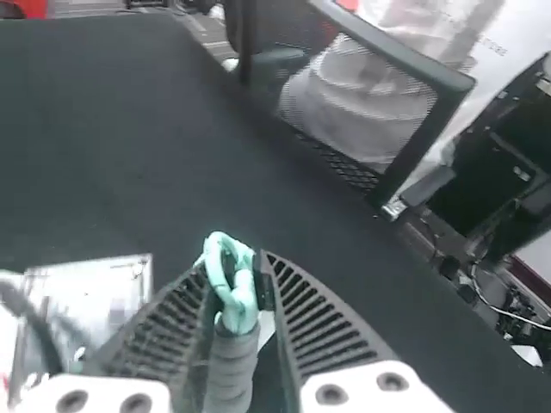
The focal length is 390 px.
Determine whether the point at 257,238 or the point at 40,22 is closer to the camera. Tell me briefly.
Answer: Going with the point at 257,238.
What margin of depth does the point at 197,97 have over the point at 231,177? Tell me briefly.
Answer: Something like 8.0 centimeters.
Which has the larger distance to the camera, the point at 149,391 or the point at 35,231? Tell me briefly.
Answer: The point at 35,231 is deeper.
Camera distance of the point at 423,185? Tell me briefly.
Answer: Approximately 86.5 centimeters.
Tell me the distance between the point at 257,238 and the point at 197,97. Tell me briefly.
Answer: 25.0 centimeters
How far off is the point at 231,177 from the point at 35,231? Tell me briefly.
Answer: About 21.8 centimeters apart.
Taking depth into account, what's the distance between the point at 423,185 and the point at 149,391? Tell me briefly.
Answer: roughly 87.3 centimeters
